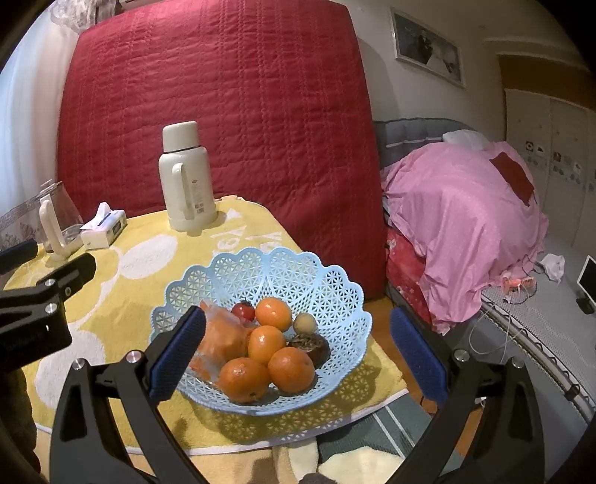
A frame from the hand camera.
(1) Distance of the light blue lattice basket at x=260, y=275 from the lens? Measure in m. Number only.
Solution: 0.302
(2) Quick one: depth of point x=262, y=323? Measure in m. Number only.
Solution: 0.234
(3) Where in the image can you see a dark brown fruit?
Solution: x=311, y=343
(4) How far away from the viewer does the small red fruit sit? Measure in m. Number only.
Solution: 0.238
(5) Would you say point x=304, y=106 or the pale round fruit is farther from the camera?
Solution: point x=304, y=106
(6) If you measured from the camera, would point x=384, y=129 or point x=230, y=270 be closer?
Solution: point x=230, y=270
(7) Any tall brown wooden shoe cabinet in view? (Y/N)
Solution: N
